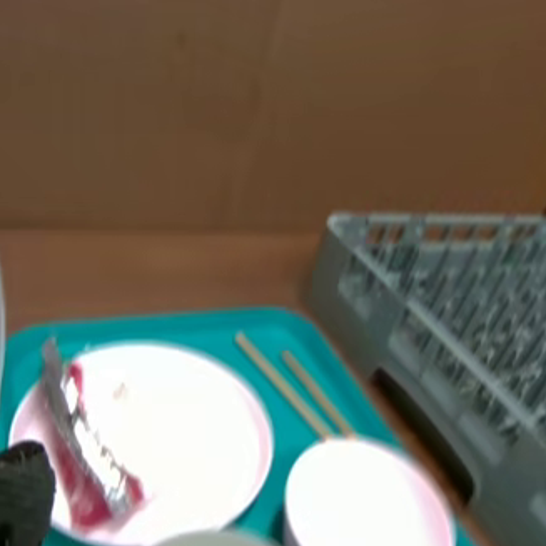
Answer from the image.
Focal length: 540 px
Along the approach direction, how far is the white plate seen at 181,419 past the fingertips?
27.0 centimeters

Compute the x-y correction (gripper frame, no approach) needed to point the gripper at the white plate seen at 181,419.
left: 10.7 centimeters, then down: 22.1 centimeters

